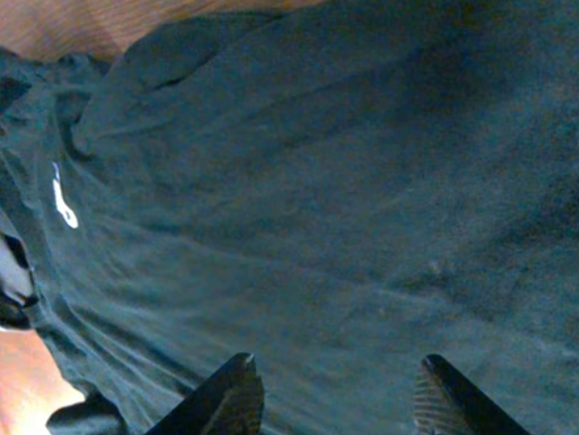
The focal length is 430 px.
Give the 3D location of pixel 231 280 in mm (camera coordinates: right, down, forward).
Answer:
(-32, 36, 247)

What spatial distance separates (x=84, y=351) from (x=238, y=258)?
29.8 centimetres

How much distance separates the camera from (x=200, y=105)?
0.219 meters

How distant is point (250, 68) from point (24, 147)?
0.909 ft

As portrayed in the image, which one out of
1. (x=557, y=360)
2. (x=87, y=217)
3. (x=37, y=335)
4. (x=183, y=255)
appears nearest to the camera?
(x=557, y=360)

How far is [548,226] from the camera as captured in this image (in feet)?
0.419

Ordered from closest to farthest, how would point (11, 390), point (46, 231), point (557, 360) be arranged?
point (557, 360), point (46, 231), point (11, 390)

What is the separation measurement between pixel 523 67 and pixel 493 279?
0.235 ft

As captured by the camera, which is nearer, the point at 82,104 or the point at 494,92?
the point at 494,92

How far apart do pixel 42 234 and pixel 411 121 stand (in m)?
0.378

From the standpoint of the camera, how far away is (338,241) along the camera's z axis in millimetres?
187

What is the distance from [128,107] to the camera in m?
0.253

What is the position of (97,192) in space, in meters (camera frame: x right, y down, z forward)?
(-0.134, -0.018, 0.316)

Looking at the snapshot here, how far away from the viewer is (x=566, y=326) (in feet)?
0.434

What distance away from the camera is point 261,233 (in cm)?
21.8

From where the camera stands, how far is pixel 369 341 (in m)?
0.192

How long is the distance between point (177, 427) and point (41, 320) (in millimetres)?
496

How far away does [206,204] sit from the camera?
0.241 meters

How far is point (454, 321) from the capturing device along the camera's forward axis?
160 mm

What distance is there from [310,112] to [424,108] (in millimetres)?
51

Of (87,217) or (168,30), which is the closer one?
(168,30)

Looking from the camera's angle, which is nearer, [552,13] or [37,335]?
[552,13]

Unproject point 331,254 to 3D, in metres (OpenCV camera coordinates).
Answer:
(0.019, 0.017, 0.192)
